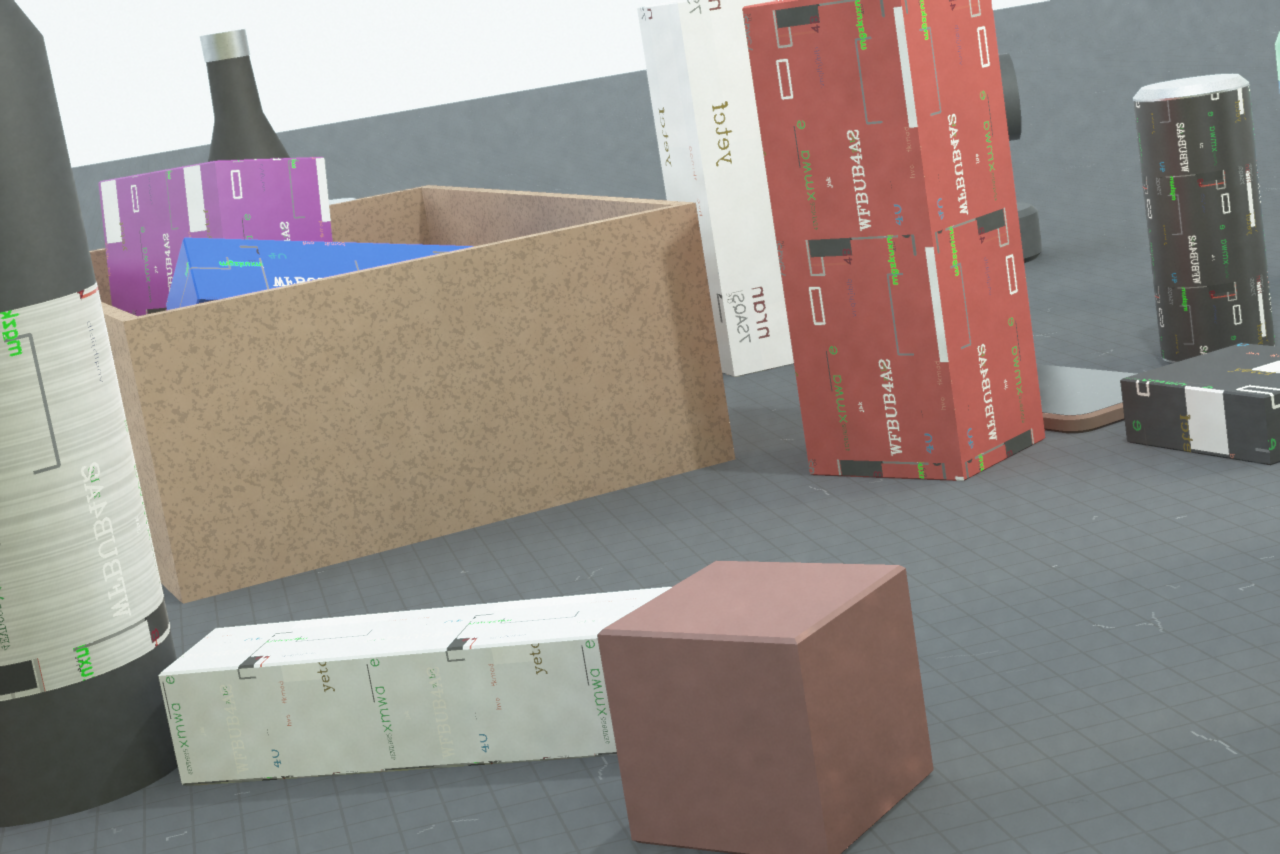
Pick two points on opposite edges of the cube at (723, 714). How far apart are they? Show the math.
Actual size ≈ 8.3 cm
Edges: (613, 730), (921, 687)
Size in pixels = √((921 − 613)² + (730 − 687)²) = 311 px
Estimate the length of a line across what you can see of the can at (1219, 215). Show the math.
Actual size ≈ 5.2 cm
Edges: (1147, 224), (1261, 211)
Size in pixels = √((1261 − 1147)² + (224 − 211)²) = 115 px
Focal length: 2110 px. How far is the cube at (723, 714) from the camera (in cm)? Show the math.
Distance from the camera = focal length × actual size ÷ size in pixels = 2110 × 8.3 ÷ 311 = 56.3 cm
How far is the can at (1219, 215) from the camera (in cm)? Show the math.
Distance from the camera = focal length × actual size ÷ size in pixels = 2110 × 5.2 ÷ 115 = 95.4 cm
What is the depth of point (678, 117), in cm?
116.3
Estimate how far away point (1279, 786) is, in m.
0.528
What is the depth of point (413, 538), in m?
0.915
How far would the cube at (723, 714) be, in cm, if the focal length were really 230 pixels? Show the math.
Distance from the camera = focal length × actual size ÷ size in pixels = 230 × 8.3 ÷ 311 = 6.1 cm
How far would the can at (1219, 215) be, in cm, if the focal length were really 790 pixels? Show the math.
Distance from the camera = focal length × actual size ÷ size in pixels = 790 × 5.2 ÷ 115 = 35.7 cm
